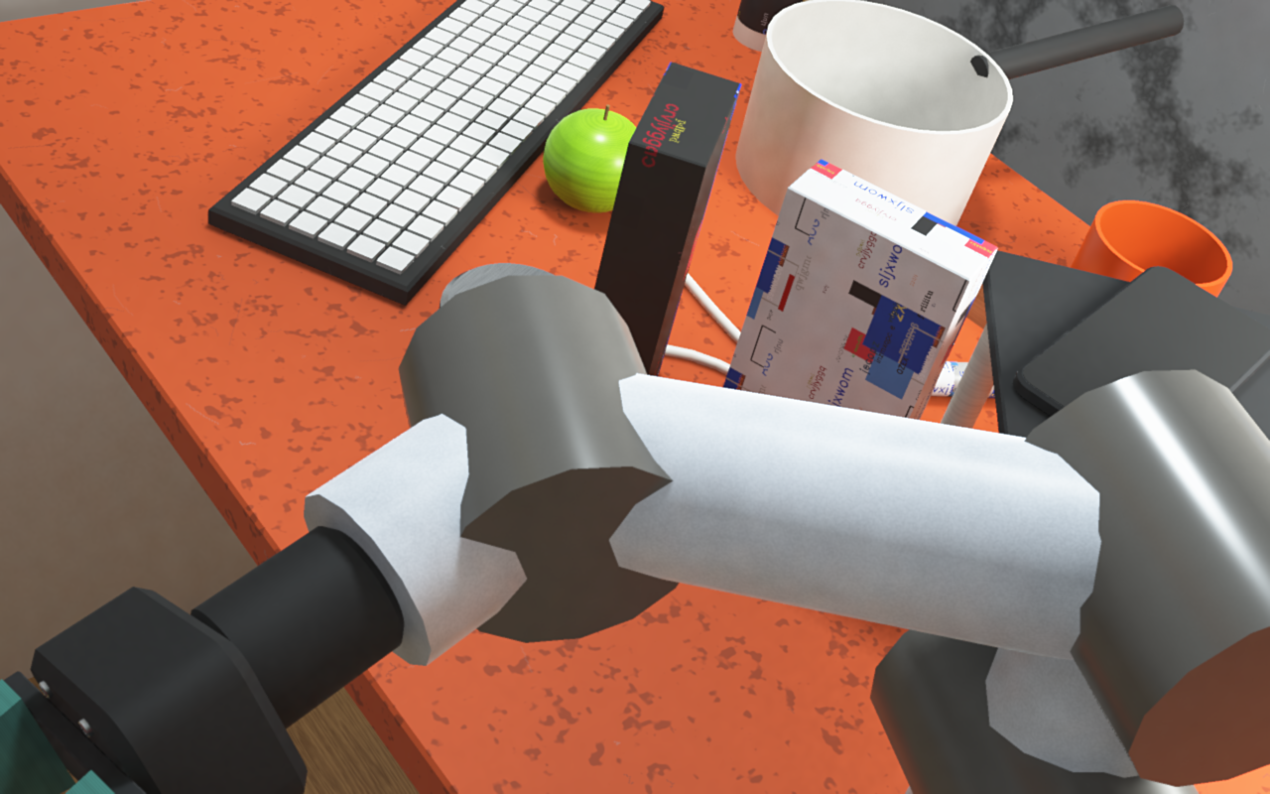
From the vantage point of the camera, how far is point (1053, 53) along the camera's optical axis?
104.6cm

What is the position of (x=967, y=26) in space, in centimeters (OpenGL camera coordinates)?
(32.7, 36.4, -146.1)

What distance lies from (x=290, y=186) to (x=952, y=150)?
0.415 meters

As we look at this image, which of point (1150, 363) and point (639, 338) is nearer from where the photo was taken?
point (1150, 363)

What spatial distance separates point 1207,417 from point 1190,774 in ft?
0.322

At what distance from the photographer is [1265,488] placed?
0.391m

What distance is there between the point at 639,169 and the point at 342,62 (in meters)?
0.431

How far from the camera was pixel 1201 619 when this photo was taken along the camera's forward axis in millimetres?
370

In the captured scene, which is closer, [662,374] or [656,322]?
[656,322]

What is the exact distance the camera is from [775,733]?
0.685 meters

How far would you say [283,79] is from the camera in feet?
3.295

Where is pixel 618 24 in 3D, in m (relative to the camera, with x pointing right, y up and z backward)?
(-0.012, 0.281, -1.122)

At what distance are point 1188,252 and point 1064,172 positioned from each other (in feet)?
1.609

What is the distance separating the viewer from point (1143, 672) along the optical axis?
1.240 feet

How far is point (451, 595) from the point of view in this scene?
420 mm

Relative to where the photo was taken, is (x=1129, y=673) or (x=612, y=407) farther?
(x=612, y=407)

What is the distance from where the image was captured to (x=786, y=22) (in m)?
1.028
